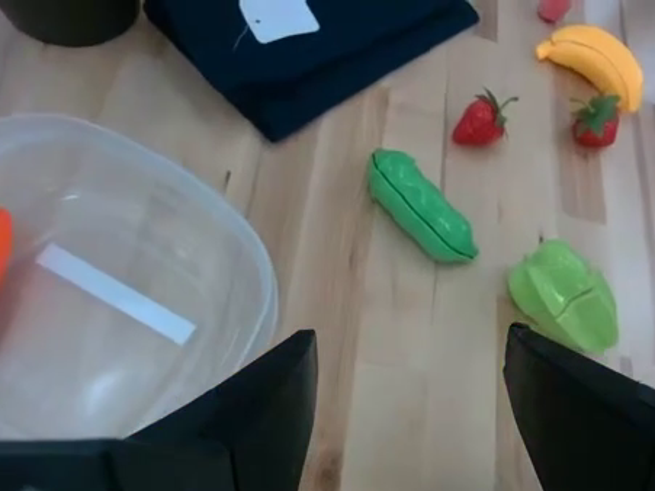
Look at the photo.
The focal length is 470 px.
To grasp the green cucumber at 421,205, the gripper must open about 3 cm.
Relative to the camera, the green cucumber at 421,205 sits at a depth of 29 cm.
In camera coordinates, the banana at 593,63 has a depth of 38 cm.
